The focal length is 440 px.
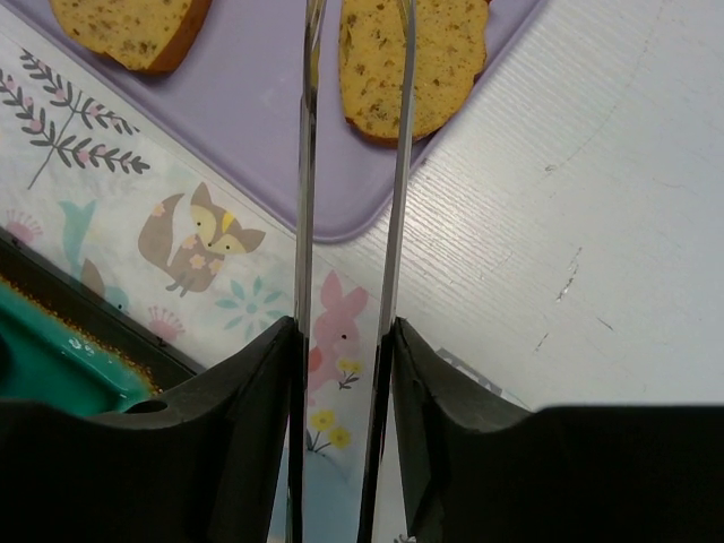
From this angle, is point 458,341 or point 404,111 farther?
point 458,341

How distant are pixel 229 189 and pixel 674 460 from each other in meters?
0.26

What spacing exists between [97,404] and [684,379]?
34.6cm

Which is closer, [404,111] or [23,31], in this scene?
[404,111]

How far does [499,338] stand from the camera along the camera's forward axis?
25.9 cm

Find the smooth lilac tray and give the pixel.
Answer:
(260, 125)

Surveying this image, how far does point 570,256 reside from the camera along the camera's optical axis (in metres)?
0.26

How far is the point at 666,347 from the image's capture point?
0.26 metres

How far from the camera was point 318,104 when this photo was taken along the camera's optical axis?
0.833ft

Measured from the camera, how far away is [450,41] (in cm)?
22.5

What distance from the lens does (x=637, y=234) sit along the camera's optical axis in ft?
0.83

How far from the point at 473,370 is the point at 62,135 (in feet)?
0.92

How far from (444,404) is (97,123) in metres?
0.28

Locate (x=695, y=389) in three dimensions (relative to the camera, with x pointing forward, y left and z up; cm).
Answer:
(25.7, -19.5, -6.5)

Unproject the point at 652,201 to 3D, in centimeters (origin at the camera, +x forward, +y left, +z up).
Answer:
(25.2, -16.7, 4.4)

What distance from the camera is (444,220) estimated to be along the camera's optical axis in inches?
10.11

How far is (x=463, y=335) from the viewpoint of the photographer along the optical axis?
26.0 centimetres
